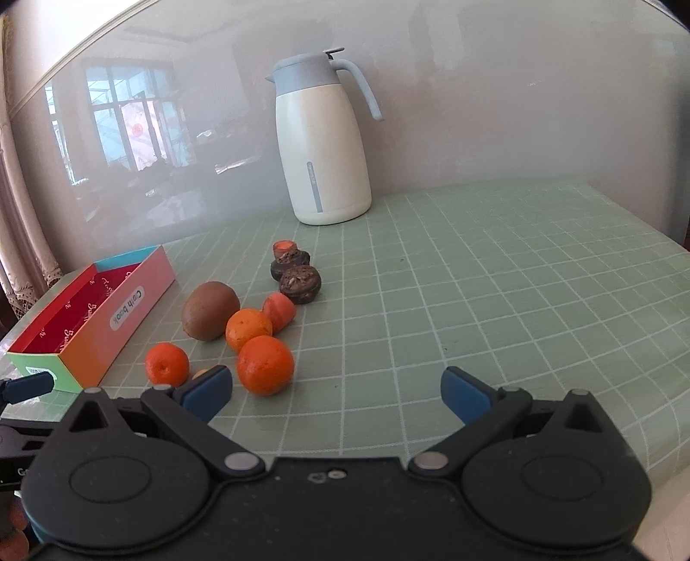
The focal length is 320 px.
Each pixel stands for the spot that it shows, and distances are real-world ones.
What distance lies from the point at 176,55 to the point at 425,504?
69.7 centimetres

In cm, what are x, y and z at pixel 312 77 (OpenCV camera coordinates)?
(-3.6, -29.6, 36.8)

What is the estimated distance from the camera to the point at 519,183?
1.644 ft

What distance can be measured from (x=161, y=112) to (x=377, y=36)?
0.427m

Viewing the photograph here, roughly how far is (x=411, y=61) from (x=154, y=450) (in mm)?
598

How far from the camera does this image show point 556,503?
3.7 cm

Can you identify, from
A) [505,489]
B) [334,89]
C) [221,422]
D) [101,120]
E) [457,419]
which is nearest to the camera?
[505,489]

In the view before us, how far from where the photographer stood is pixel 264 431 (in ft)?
0.623

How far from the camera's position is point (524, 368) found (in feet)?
0.620

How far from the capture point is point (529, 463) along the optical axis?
50 millimetres

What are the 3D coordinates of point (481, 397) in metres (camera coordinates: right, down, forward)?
(0.046, 0.033, 0.093)

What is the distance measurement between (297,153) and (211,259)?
20.2 centimetres

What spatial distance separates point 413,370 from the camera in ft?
0.702

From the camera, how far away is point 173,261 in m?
0.494

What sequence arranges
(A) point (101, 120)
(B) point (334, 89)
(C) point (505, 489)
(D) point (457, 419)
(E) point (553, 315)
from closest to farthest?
(C) point (505, 489), (D) point (457, 419), (E) point (553, 315), (B) point (334, 89), (A) point (101, 120)

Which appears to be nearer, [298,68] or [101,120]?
[298,68]

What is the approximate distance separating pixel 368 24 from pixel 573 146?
0.464 m

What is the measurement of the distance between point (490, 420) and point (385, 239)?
34.1 centimetres

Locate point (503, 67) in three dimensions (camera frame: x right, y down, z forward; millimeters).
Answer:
(300, -410, 417)

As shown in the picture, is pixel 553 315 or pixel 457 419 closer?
pixel 457 419

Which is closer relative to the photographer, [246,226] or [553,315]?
[553,315]

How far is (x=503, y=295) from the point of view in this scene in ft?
0.851

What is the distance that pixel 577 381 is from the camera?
0.539ft
